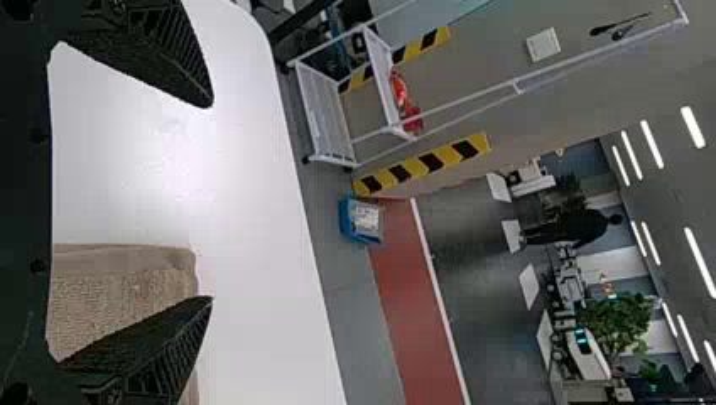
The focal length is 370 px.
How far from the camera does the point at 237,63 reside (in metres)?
0.379

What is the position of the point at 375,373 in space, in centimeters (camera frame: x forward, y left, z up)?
(182.2, -8.8, -86.5)

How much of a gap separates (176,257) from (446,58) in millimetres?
1916

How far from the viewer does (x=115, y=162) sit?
0.244 m

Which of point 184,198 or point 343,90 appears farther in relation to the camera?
point 343,90

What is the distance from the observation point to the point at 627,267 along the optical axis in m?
11.537

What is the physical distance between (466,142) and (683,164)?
576.5 centimetres

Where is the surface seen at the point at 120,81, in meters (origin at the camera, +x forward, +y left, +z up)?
(0.264, 0.173, 0.087)

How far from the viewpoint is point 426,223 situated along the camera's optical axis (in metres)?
3.112

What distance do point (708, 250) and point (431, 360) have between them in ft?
20.168

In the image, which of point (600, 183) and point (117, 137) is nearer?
point (117, 137)

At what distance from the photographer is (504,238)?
19.018 feet

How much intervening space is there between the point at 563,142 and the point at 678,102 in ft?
1.803

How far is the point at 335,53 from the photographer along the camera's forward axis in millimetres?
2243

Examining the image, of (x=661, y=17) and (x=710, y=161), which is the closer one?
(x=661, y=17)

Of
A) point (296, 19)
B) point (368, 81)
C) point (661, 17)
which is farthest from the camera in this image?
point (368, 81)

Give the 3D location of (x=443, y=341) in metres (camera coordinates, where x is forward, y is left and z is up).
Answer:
(2.680, -0.625, -1.036)

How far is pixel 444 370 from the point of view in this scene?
2.552 m

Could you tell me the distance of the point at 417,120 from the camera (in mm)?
1780

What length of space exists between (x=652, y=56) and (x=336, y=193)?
4.954 feet

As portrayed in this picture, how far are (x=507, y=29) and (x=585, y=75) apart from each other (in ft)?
1.393

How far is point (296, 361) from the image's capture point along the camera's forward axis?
0.327m

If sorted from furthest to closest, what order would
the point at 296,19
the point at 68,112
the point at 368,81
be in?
the point at 368,81
the point at 296,19
the point at 68,112
